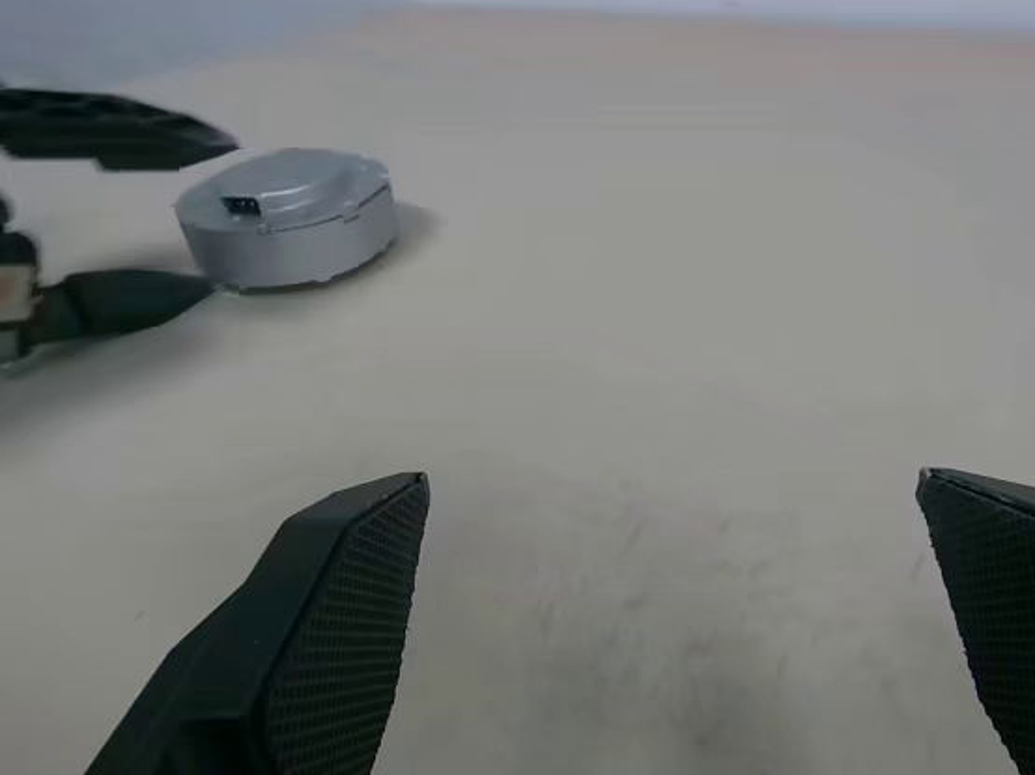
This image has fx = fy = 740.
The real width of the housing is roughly 8.1 cm.
